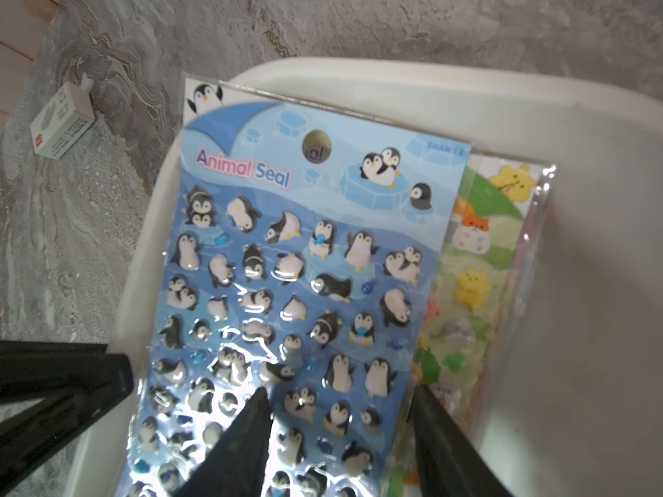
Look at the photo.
<question>how far forward must the claw go to be level with the small white carton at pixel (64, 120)</question>
<answer>18.2 centimetres</answer>
<question>What is the two-direction offset between the gripper axis and the blue penguin sheet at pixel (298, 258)?</question>
<answer>left: 1.6 centimetres, up: 4.4 centimetres</answer>
<question>From the hand camera, give the small white carton's vertical offset from the gripper centerline.</question>
<answer>up: 7.2 centimetres</answer>
<question>Is the gripper currently to the right of the small white carton, so that it must move left? True or false?</question>
<answer>true</answer>
